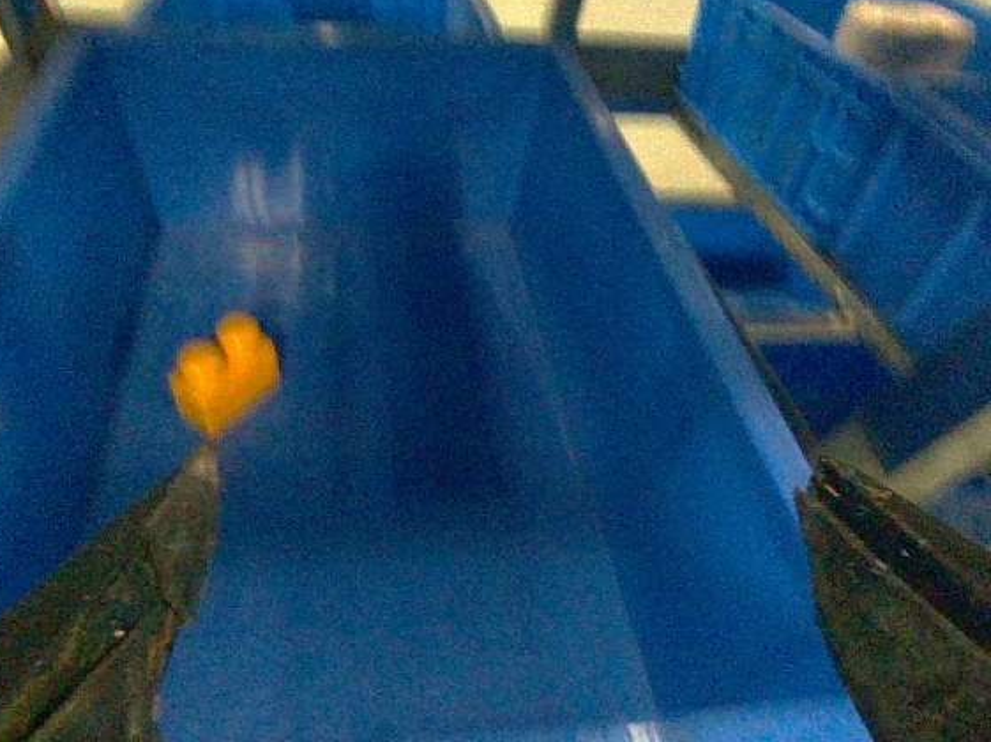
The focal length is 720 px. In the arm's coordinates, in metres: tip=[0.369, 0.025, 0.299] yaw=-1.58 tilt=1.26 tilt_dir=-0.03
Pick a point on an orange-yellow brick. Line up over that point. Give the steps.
Orange-yellow brick: at (226, 373)
Where the gripper would land: below the image
Offset right in the image ≈ -0.137 m
Offset up in the image ≈ 0.252 m
Image right, in the arm's axes = (cos(yaw), sin(yaw)) = (cos(-1.58), sin(-1.58)) = (-0.009, -1.000)
Image up, in the arm's axes = (-sin(yaw), cos(yaw)) = (1.000, -0.009)
Move = offset right × image right + offset up × image up = -0.137 × (-0.009, -1.000) + 0.252 × (1.000, -0.009) = (0.253, 0.135) m
New position = tip + move = (0.369, 0.025) + (0.253, 0.135) = (0.622, 0.160) m
Distance to move = √(0.253² + 0.135²) = 0.287 m
Lined up before moving (within 0.02 m)? 0.287 ≥ 0.02, so no
